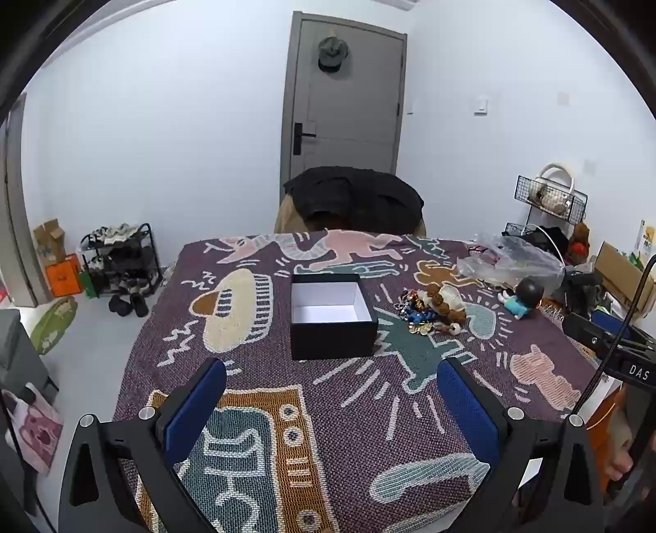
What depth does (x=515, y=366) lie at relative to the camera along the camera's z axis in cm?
29.5

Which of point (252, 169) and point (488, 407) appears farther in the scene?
point (252, 169)

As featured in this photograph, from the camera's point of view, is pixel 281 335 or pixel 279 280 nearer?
pixel 281 335

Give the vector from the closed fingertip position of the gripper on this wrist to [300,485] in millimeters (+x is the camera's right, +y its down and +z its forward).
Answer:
(-26, 142, 39)

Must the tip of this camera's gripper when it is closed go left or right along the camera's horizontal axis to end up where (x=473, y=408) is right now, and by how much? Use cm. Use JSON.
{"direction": "right", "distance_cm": 4.9}

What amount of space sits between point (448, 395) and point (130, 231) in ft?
6.439

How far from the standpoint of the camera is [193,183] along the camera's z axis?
1.464 metres

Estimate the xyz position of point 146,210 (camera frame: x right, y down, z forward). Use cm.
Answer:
(-134.2, -54.6, 143.3)

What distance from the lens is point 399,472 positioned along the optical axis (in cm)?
18.5

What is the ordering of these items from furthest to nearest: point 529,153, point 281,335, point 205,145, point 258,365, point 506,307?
point 205,145
point 529,153
point 506,307
point 281,335
point 258,365

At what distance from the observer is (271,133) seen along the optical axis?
1.442 meters

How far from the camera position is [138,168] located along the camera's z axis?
49.49 inches

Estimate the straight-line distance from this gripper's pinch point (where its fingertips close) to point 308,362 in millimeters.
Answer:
184

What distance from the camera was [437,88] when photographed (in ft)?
3.618

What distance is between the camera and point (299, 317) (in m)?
0.374

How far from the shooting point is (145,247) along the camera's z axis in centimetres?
148.1

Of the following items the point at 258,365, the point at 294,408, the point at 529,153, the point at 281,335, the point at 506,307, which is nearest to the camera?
the point at 294,408

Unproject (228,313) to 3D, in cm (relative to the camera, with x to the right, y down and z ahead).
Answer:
(-15.7, 4.4, 36.7)

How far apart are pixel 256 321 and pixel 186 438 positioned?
0.301m

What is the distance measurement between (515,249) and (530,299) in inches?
7.97

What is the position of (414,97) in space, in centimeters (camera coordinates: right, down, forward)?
(59.2, -132.4, 134.6)

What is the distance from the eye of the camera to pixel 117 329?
121.1 cm

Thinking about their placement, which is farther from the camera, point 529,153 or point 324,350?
point 529,153

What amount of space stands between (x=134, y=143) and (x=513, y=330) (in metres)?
2.157

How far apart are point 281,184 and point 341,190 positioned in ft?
3.380

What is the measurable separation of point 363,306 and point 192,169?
5.487ft

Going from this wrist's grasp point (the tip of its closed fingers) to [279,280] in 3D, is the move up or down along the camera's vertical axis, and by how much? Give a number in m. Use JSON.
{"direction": "up", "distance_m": 0.044}
